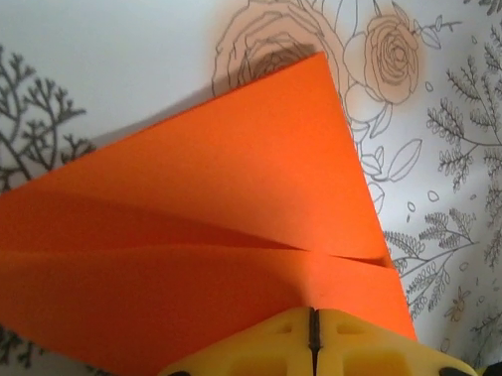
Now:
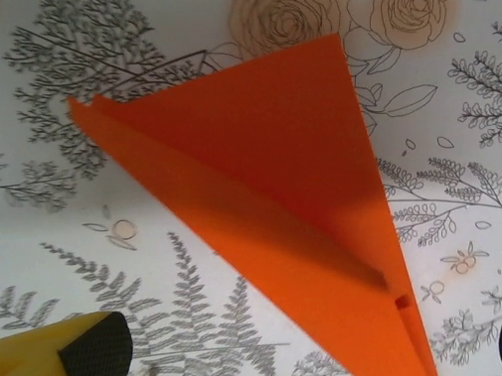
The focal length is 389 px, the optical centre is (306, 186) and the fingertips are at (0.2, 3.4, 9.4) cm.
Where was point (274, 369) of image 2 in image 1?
out of view
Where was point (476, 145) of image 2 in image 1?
[451, 191]
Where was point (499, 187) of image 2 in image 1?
[468, 225]
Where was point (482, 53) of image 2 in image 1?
[444, 100]
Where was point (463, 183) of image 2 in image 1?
[448, 231]
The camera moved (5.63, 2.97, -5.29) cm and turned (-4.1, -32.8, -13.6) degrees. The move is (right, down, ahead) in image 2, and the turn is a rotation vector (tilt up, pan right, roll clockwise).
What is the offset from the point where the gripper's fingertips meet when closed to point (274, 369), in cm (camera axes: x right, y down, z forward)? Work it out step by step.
In image 1: out of view, so can't triangulate
Depth by eye ≈ 15.4 cm
Right of the camera = (x - centre x) × depth / focal length = (274 - 306) × 15.4 / 389 = -1.3 cm
Down from the camera = (y - centre y) × depth / focal length = (369 - 186) × 15.4 / 389 = 7.2 cm
Offset = (right, down, depth) - fingertips = (-1.3, 7.2, 15.4) - (0.2, 3.4, 9.4) = (-1.5, 3.8, 6.0) cm
Would the fingertips close on that exact spot? no
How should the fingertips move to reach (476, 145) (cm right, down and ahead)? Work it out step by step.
In image 1: (451, 191)
Lens distortion: small
Without the rotation = (451, 191) rotated by (4.1, 32.8, 13.6) degrees = (817, 247)
Parallax in x = 817 - 476 = 341 px
Pixels from centre = 817 - 306 = 511 px
Depth = (focal length × move right - pixels from centre × move ahead) / parallax = (389 × 5.63 - 511 × (-5.29)) / 341 = (2190.07 - (-2703.19)) / 341 = 4893.26 / 341 = 14.3 cm
Right of the camera = (x - centre x) × depth / focal length = (476 - 306) × 14.3 / 389 = 6.2 cm
Down from the camera = (y - centre y) × depth / focal length = (145 - 186) × 14.3 / 389 = -1.5 cm
Offset = (right, down, depth) - fingertips = (6.2, -1.5, 14.3) - (0.2, 3.4, 9.4) = (6.0, -4.9, 4.9) cm
Would the fingertips close on that exact spot? no
